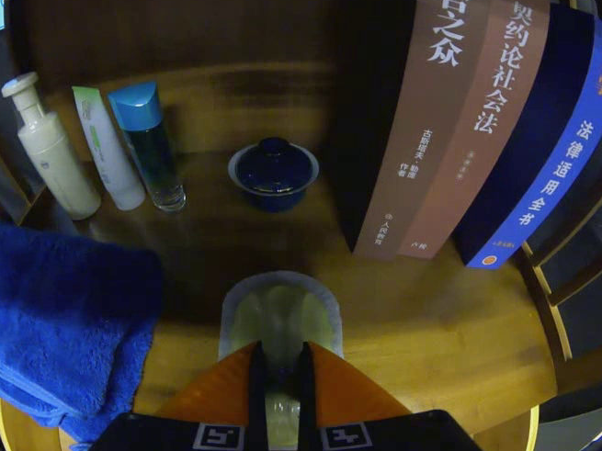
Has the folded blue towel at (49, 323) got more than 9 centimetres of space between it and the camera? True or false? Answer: True.
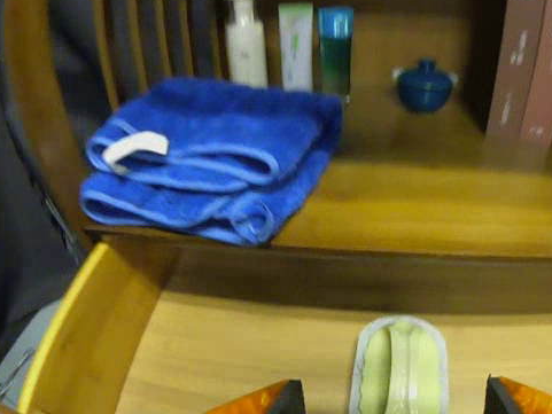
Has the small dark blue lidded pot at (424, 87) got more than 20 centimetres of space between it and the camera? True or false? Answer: True.
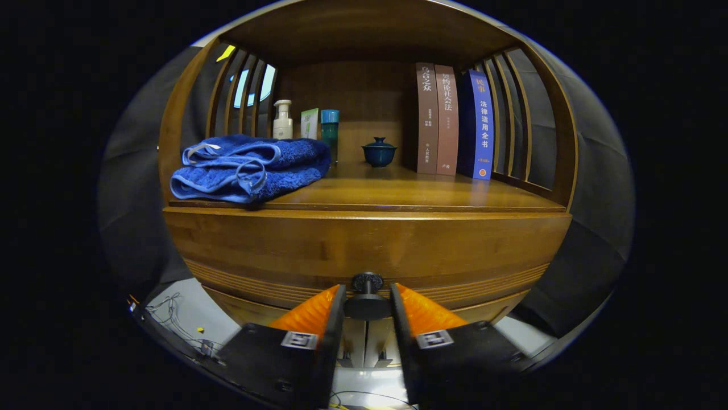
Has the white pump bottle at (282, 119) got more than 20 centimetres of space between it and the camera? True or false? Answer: True.
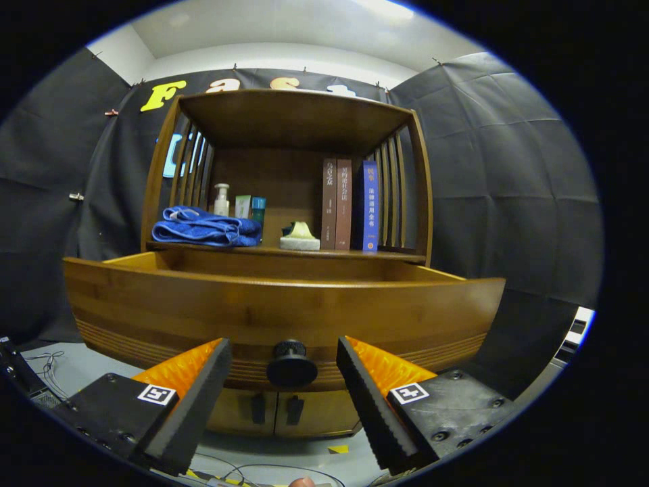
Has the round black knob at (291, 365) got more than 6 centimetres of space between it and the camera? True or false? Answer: True.
